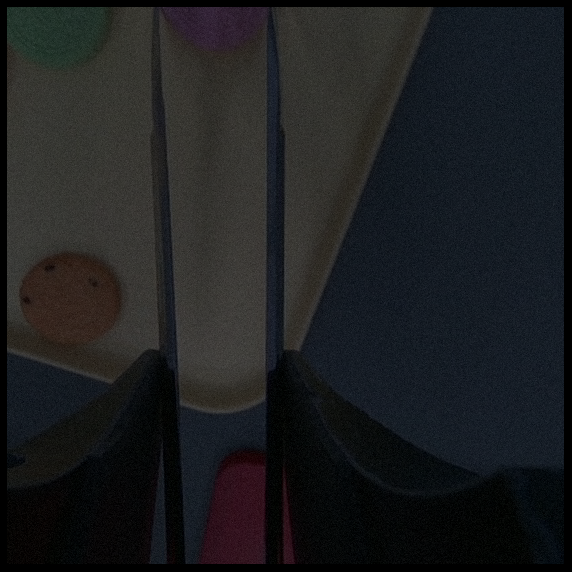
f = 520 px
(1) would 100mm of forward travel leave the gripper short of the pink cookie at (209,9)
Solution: Yes
